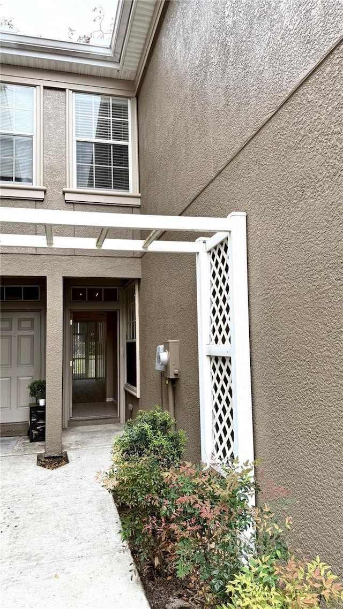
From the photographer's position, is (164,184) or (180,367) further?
(164,184)

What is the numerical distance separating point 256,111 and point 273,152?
409mm

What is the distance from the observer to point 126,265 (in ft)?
21.8

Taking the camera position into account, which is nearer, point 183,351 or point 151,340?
point 183,351

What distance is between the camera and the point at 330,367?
77.7 inches

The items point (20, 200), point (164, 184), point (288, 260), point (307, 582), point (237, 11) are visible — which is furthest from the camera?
point (20, 200)

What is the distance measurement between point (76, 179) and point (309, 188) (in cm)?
514

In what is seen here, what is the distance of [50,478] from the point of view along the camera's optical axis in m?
5.00

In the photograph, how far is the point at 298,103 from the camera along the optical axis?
2.24 meters

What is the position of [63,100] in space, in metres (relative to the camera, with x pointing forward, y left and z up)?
(6.58, 1.75, 3.30)

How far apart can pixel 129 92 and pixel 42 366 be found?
510 cm

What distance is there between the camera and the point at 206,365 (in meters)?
3.22

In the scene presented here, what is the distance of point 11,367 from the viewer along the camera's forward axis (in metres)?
7.50

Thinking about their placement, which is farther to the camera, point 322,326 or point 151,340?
point 151,340

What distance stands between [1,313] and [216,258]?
5640mm

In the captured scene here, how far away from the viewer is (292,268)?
2.30 metres

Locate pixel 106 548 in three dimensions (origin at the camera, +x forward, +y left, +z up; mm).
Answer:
(3336, 534, -2005)

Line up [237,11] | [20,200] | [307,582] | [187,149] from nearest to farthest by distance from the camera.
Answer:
[307,582]
[237,11]
[187,149]
[20,200]

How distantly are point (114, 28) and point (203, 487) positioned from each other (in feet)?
20.8

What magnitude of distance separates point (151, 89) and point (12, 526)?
5.68 m

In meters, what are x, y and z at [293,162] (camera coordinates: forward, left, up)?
(2.29, -0.68, 0.80)

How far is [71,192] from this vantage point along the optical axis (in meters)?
6.41

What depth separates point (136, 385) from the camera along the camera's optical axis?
6.73 m
